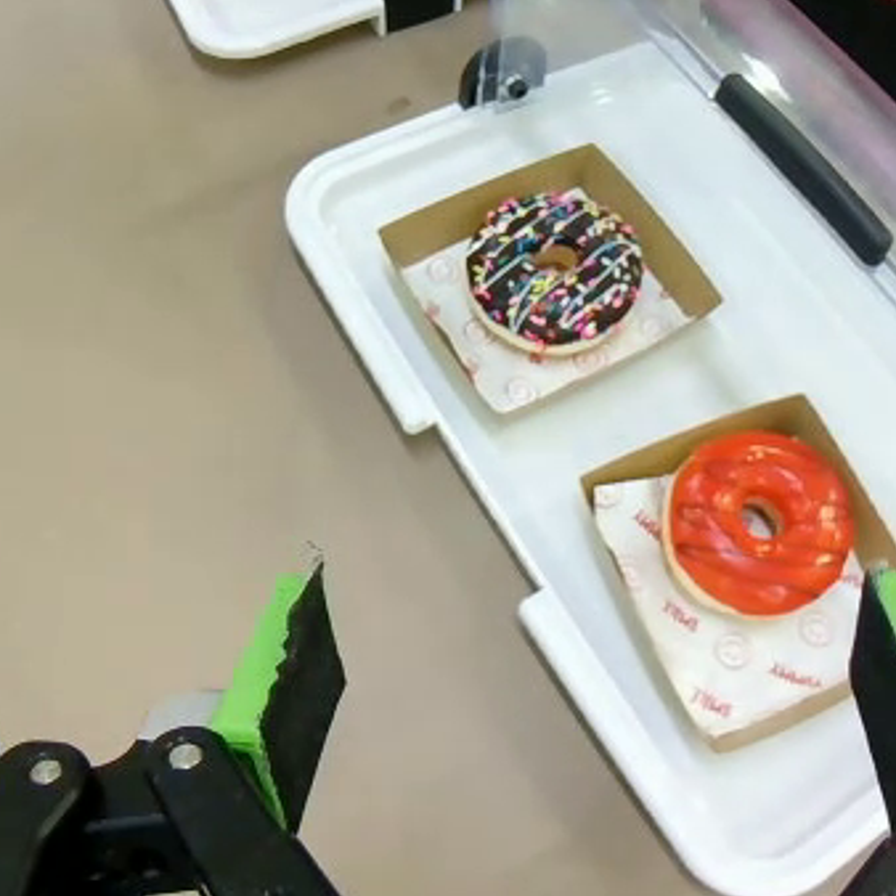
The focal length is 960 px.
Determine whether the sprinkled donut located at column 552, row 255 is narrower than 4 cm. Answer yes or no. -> no
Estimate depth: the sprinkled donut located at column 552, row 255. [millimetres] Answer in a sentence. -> Looking through the camera, the sprinkled donut located at column 552, row 255 is about 501 mm away.
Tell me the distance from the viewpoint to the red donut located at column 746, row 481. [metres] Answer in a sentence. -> The red donut located at column 746, row 481 lies at roughly 0.448 m from the camera.
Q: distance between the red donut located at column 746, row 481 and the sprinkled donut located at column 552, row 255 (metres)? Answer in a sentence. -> The vector from the red donut located at column 746, row 481 to the sprinkled donut located at column 552, row 255 has a length of 0.154 m.
